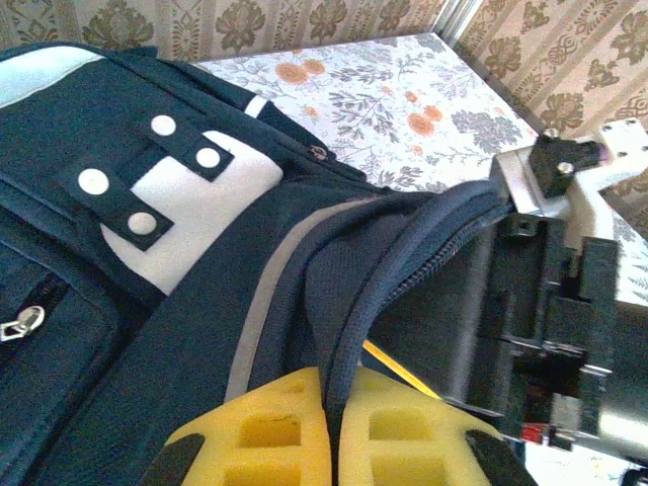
What's the depth to the thin yellow stick at pixel (x=400, y=370) in meters? Digits only.

0.119

For this image, is the camera closer to the point at (x=353, y=230) or not, when compared with the point at (x=462, y=60)? True or false?

True.

Looking at this photo, what's the depth of the point at (x=560, y=222) in meters? Digits only.

0.128

In terms of depth, which comes first from the camera: the point at (x=421, y=419) or the point at (x=546, y=380)?

point at (x=421, y=419)

Find the distance between the point at (x=59, y=178) and the camera. Measure in meters. Digits only.

0.213

In three-dimensional space, how far apart are the thin yellow stick at pixel (x=400, y=370) and the point at (x=421, y=419) in meters? Digits only.

0.050

Could you estimate how far the point at (x=234, y=99) is from the camera in meters? Digits only.

0.313

Please give distance of the point at (x=353, y=230) from the point at (x=234, y=99). Measure in meters. Digits only.

0.242

